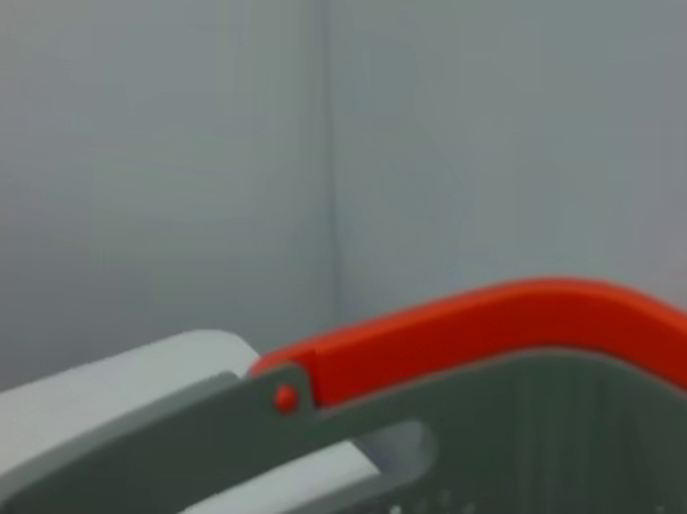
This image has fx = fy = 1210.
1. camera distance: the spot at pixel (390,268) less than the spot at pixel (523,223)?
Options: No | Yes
No
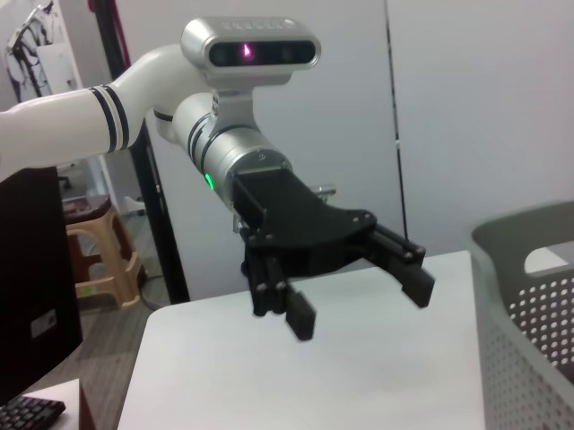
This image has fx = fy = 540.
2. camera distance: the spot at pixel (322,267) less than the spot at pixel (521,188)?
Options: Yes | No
Yes
